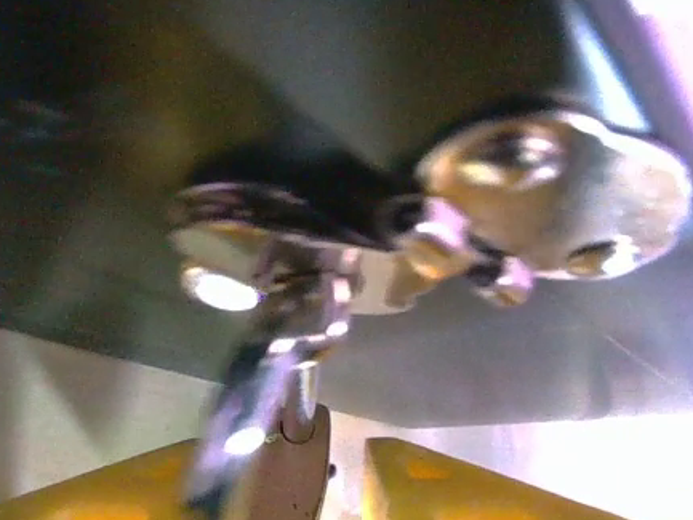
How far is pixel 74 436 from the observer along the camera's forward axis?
92 millimetres

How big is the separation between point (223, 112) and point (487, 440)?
17.6cm

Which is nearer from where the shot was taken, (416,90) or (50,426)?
(416,90)

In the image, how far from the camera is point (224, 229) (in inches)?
2.14

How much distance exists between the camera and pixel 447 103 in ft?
0.150

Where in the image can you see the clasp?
(556, 180)

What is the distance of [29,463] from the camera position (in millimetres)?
85

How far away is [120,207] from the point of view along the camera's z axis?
0.184ft

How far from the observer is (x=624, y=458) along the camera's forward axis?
0.320 meters

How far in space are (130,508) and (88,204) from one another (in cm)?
3.3

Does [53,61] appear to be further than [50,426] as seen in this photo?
No

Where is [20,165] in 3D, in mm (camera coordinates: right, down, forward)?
(-27, -8, 50)

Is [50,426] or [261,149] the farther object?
[50,426]

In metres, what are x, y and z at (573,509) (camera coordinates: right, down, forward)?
(0.023, 0.026, 0.069)

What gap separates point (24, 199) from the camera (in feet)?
0.179

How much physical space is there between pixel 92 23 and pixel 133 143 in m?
0.012

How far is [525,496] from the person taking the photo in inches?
2.80
